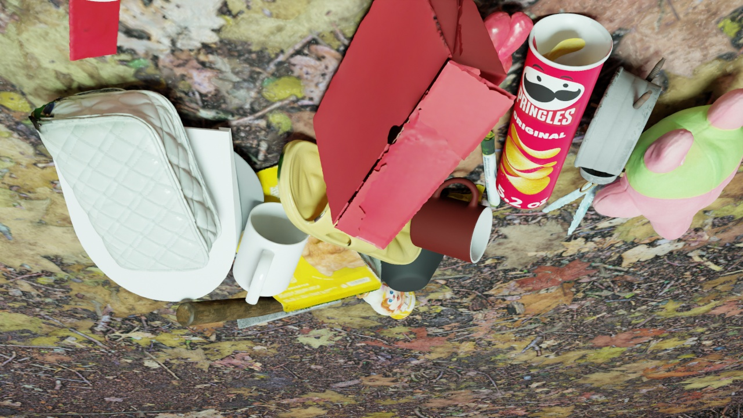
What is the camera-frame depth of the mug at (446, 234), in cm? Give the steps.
Opposite edges: (413, 217), (489, 238)
Physical size across the view ≈ 10.0 cm
Apparent size = √((489 - 413)² + (238 - 217)²) = 79 px
Focal length ≈ 530 px
Distance from the camera = focal length × physical size / apparent size = 530 × 10.0 / 79 = 67.1 cm
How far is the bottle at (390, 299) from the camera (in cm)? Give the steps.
Opposite edges: (360, 295), (413, 309)
Physical size across the view ≈ 9.3 cm
Apparent size = √((413 - 360)² + (309 - 295)²) = 55 px
Distance from the camera = focal length × physical size / apparent size = 530 × 9.3 / 55 = 89.6 cm
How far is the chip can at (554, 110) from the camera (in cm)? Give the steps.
Opposite edges: (583, 15), (506, 202)
Physical size across the view ≈ 20.9 cm
Apparent size = √((583 - 506)² + (202 - 15)²) = 202 px
Distance from the camera = focal length × physical size / apparent size = 530 × 20.9 / 202 = 54.8 cm
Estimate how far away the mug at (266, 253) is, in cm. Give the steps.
Opposite edges: (280, 203), (248, 303)
Physical size across the view ≈ 12.6 cm
Apparent size = √((280 - 248)² + (303 - 203)²) = 105 px
Distance from the camera = focal length × physical size / apparent size = 530 × 12.6 / 105 = 63.6 cm
